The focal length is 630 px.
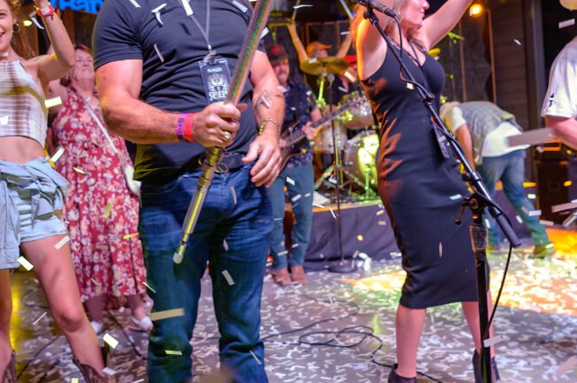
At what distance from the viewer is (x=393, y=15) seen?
6.26 ft

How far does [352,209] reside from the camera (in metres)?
5.75

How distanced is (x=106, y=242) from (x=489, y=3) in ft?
27.8

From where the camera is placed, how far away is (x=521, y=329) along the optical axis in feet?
11.7

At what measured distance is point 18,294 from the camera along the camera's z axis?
16.3 feet

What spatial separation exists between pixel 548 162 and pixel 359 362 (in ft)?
18.1

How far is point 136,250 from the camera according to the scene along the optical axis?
3954 mm

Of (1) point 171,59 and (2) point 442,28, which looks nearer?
(1) point 171,59

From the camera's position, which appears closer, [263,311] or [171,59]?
[171,59]

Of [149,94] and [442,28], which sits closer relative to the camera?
[149,94]

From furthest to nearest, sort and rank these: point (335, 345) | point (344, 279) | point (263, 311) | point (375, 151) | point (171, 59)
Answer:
point (375, 151) > point (344, 279) > point (263, 311) > point (335, 345) > point (171, 59)

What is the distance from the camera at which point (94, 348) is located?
2392 millimetres

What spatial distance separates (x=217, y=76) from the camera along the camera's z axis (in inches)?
69.6

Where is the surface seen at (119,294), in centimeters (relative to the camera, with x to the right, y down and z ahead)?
(-102, 62, 382)

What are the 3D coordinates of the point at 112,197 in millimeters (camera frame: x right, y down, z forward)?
(-1076, 37, 3840)

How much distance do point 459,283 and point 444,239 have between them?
0.19 metres

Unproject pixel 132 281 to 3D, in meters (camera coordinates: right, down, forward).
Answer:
(-0.95, 0.55, 3.88)

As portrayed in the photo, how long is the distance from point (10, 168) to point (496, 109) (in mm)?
4643

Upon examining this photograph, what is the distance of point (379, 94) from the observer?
2.39 meters

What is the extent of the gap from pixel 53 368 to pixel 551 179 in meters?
6.33

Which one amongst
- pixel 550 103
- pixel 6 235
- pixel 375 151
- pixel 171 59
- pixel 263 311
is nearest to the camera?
pixel 171 59

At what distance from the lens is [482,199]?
174cm

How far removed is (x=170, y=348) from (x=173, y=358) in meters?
0.03
